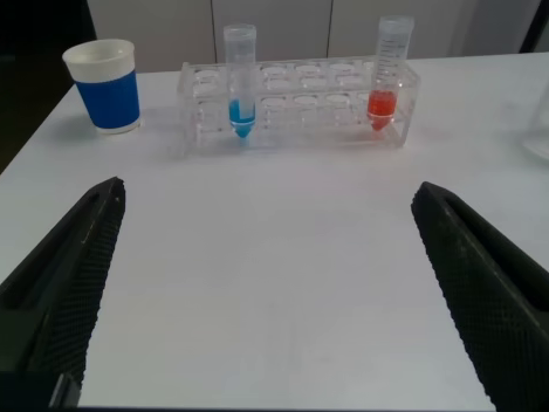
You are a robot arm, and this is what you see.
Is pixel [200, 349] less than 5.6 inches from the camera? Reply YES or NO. NO.
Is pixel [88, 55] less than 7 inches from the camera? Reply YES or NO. NO.
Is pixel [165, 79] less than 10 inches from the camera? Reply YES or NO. NO.
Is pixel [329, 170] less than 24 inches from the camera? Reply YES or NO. YES.
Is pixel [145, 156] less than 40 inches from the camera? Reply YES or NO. YES.
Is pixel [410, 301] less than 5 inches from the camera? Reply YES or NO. NO.
